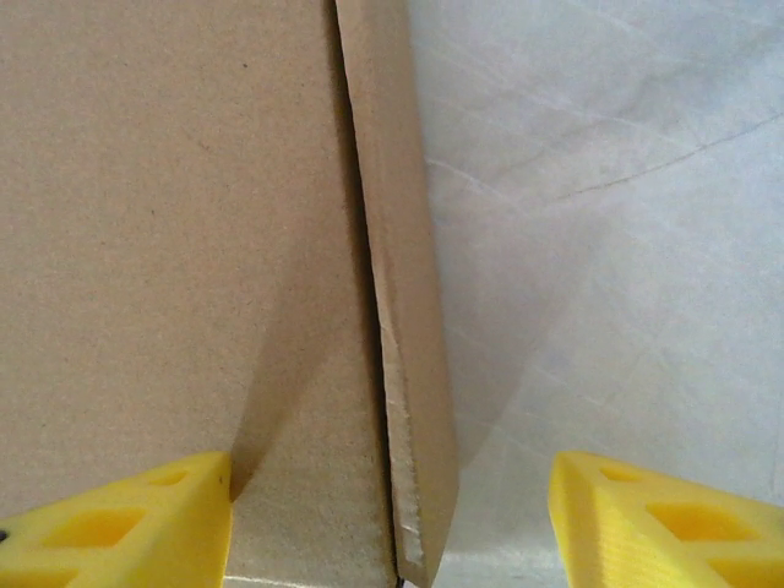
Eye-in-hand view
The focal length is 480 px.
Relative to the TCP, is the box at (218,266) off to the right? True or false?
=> False
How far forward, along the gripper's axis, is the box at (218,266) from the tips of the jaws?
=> About 0.019 m
